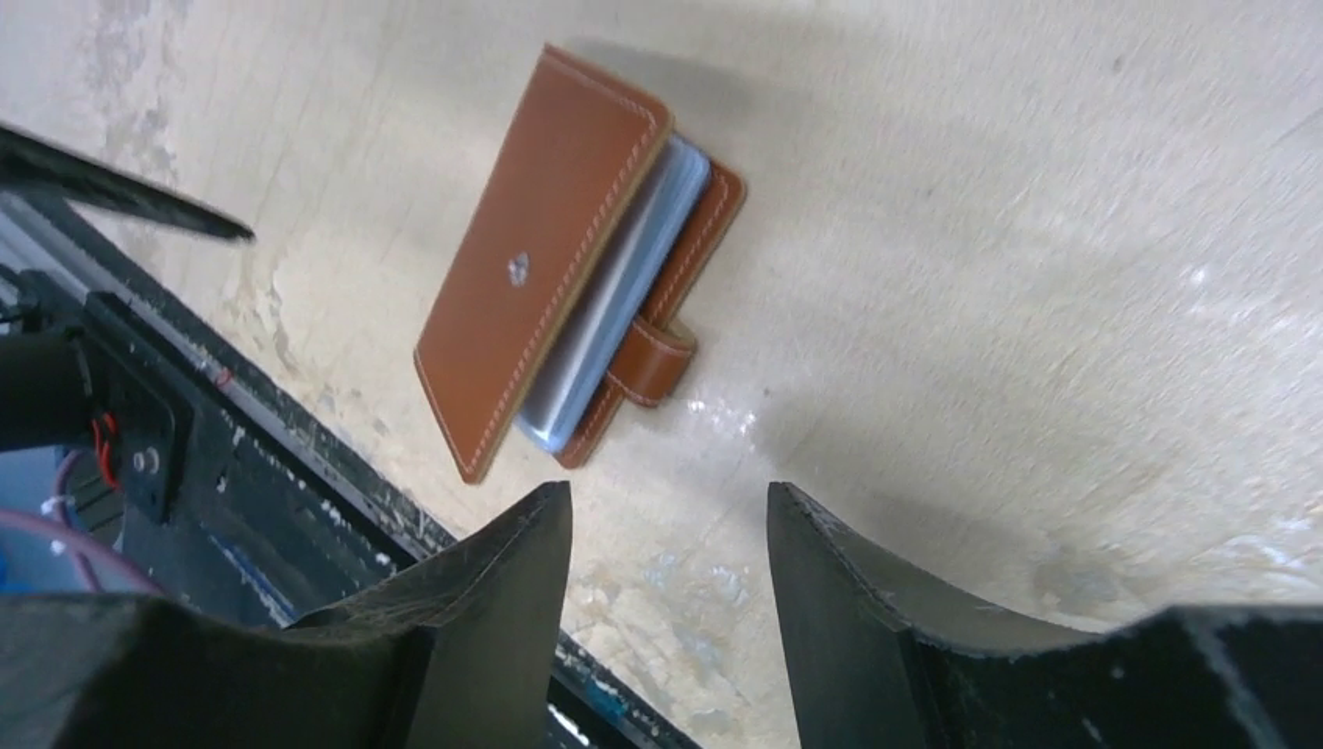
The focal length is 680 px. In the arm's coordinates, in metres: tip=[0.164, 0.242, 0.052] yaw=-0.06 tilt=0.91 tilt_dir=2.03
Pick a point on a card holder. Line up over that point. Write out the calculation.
Card holder: pixel (590, 125)
Where the gripper would land: (754, 470)
Gap right in the picture ~ -0.025 m
Gap up in the picture ~ 0.087 m
Picture right, in the arm's axes = (cos(yaw), sin(yaw)) = (cos(-0.06), sin(-0.06)) = (0.998, -0.060)
Picture up, in the arm's axes = (-sin(yaw), cos(yaw)) = (0.060, 0.998)
Move = gap right * picture right + gap up * picture up = -0.025 * (0.998, -0.060) + 0.087 * (0.060, 0.998) = (-0.020, 0.088) m
Goal = tip + move = (0.164, 0.242) + (-0.020, 0.088) = (0.144, 0.330) m
Distance to move = sqrt((-0.020)**2 + 0.088**2) = 0.090 m
Lined up already (within 0.02 m)? 0.090 >= 0.02, so no
